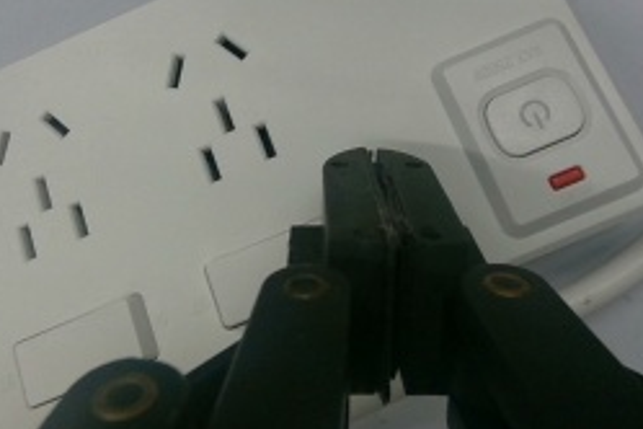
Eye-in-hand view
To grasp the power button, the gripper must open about 1.7 centimetres.
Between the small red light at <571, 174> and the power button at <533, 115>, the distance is 1.4 centimetres.
